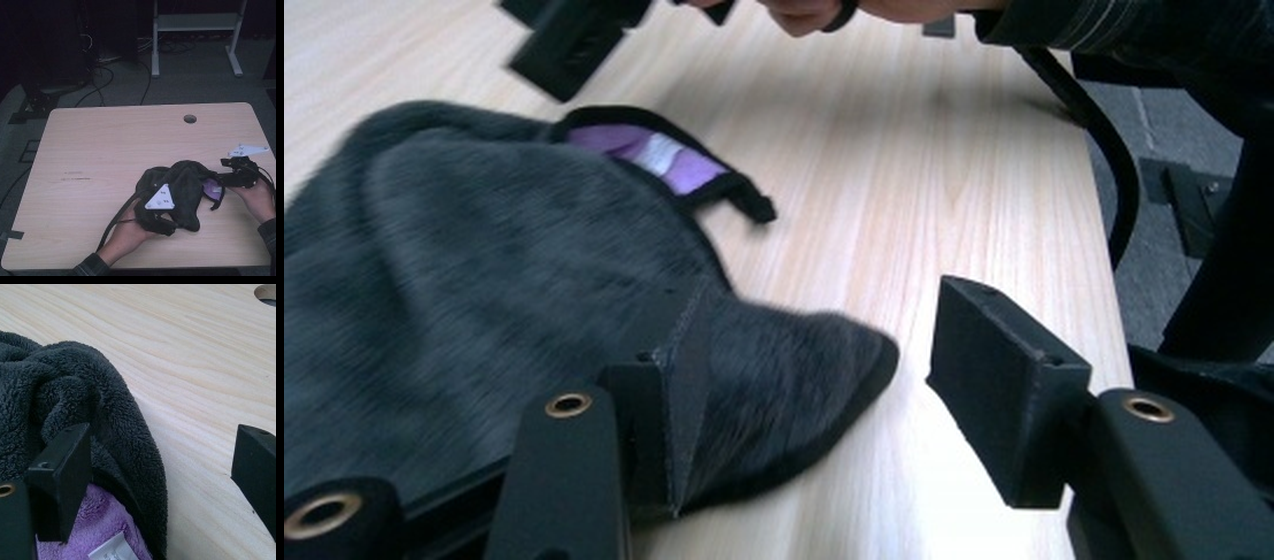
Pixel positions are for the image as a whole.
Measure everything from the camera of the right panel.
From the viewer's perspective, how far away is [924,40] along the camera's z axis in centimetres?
32.9

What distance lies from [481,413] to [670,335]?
10.3 cm

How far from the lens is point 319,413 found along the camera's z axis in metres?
0.154

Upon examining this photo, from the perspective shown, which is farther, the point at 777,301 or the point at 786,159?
the point at 786,159

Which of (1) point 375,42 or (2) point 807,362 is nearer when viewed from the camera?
(2) point 807,362

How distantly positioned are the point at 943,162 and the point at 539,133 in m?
0.195

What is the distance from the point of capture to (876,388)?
171 mm

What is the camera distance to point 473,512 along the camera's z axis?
6.3 centimetres

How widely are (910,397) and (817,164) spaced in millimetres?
128

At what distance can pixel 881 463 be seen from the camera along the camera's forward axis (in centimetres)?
15.9

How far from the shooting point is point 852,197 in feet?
0.773

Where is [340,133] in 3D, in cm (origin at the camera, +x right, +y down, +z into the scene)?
(-23.4, -7.8, 26.9)

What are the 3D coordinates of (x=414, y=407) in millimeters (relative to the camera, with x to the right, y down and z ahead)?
(-113, 40, 155)

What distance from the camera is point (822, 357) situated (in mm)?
169

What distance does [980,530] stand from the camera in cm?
14.6

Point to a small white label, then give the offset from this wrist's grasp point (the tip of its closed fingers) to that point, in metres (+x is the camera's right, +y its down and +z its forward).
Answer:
(659, 151), offset (-0.068, -0.069, 0.134)

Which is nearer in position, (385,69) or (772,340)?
(772,340)

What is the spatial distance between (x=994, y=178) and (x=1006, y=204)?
0.018 meters
